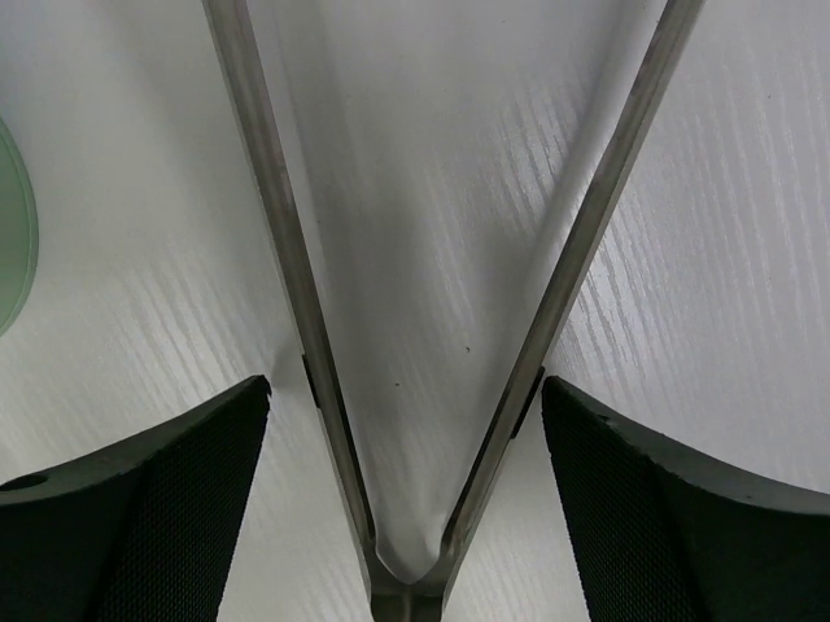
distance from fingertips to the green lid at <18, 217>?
11.4 centimetres
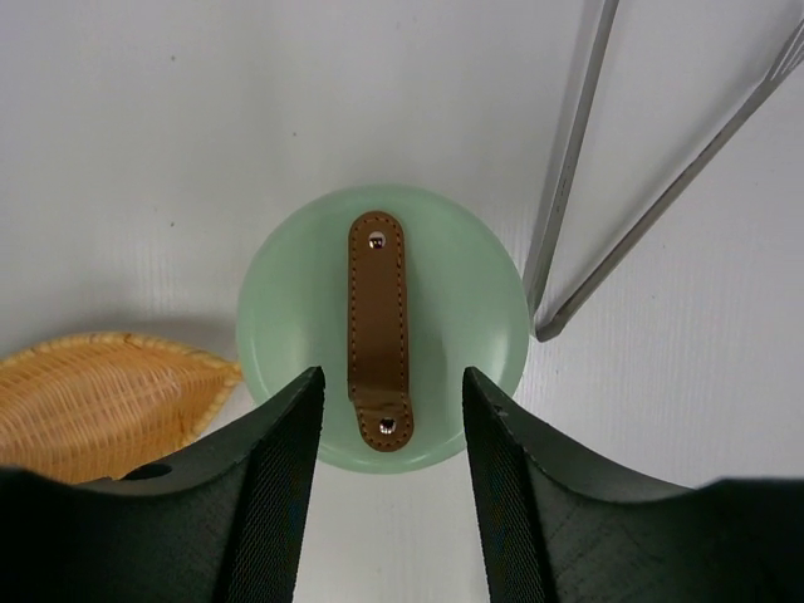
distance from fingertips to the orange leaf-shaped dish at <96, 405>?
28.1 centimetres
